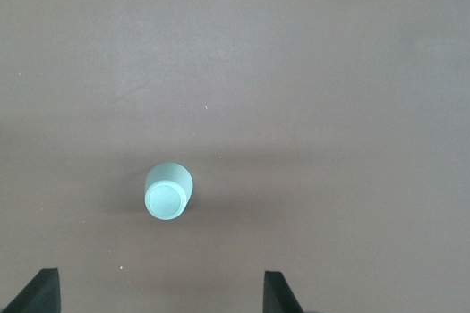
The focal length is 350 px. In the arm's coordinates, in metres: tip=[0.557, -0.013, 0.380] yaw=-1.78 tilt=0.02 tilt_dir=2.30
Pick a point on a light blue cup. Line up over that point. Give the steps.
Light blue cup: pixel (169, 183)
Where the gripper would land: (182, 158)
Offset right in the picture ≈ -0.016 m
Offset up in the picture ≈ -0.020 m
Picture right, in the arm's axes = (cos(yaw), sin(yaw)) = (cos(-1.78), sin(-1.78)) = (-0.208, -0.978)
Picture up, in the arm's axes = (-sin(yaw), cos(yaw)) = (0.978, -0.208)
Move = offset right × picture right + offset up × picture up = -0.016 × (-0.208, -0.978) + (-0.020) × (0.978, -0.208) = (-0.016, 0.020) m
Target = tip + move = (0.557, -0.013) + (-0.016, 0.020) = (0.541, 0.007) m
Length of the move = √((-0.016)² + 0.020²) = 0.026 m
Already lined up (within 0.02 m)? 0.026 ≥ 0.02, so no
